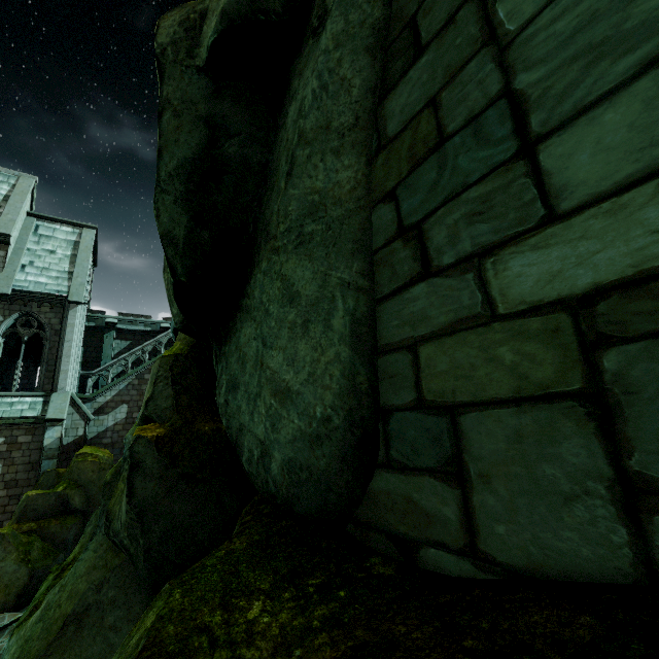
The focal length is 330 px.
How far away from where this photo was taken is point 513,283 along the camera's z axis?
1825 millimetres

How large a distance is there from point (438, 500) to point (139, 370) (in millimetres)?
22194

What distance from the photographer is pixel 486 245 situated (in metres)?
1.98

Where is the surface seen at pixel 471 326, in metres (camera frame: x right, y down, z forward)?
(0.87, -0.02, 2.01)

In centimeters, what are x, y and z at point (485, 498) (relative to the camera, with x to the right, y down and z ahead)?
(87, 95, 184)

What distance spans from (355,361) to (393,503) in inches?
42.7

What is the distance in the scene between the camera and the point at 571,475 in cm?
152

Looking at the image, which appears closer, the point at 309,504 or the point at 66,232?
the point at 309,504

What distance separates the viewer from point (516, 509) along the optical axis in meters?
1.71

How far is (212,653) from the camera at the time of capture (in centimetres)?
170

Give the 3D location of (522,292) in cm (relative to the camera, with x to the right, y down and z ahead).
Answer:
(104, -20, 178)

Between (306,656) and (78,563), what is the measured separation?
727cm

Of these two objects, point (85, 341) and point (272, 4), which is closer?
point (272, 4)

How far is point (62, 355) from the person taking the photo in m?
17.8

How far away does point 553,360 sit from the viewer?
1626 mm

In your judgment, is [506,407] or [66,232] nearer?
[506,407]

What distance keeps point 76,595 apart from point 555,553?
7.94 metres

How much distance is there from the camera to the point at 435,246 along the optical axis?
230 cm

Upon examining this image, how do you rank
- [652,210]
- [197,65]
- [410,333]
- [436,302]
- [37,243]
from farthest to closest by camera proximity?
[37,243] → [197,65] → [410,333] → [436,302] → [652,210]

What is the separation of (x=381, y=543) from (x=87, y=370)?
80.5 feet

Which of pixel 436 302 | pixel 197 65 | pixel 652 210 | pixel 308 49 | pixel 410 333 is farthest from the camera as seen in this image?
pixel 197 65

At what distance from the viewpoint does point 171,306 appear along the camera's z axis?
5.77 meters

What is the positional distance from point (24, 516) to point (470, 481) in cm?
1766
